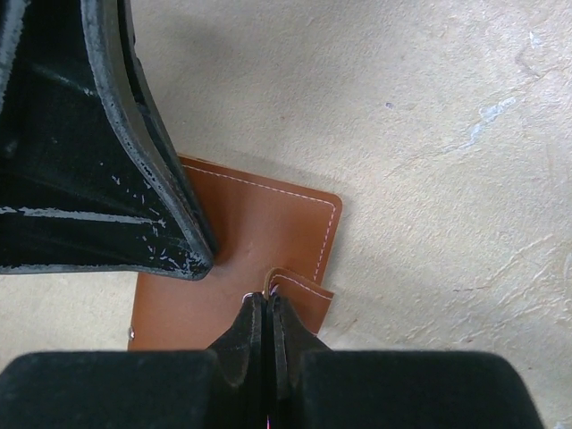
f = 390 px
Operator: whats closer to the camera point (x=565, y=401) or point (x=232, y=359)
Robot: point (x=232, y=359)
Operator: what depth is point (x=77, y=144) at
In cm, please. Roughly is fine. Number only.
Robot: 10
Operator: nearer the camera? point (x=0, y=343) or point (x=523, y=165)
Robot: point (x=523, y=165)
Operator: Which one is more distant from the lens: point (x=220, y=265) or point (x=490, y=59)?
Robot: point (x=220, y=265)
Operator: How distant is point (x=490, y=59) from point (x=220, y=265) in cm? Roughly is fine. Number only.
Robot: 13
Operator: Could you tell me how far apart point (x=232, y=359) and point (x=523, y=165) really are in cm? Roughly is fine. Number only.
Robot: 13
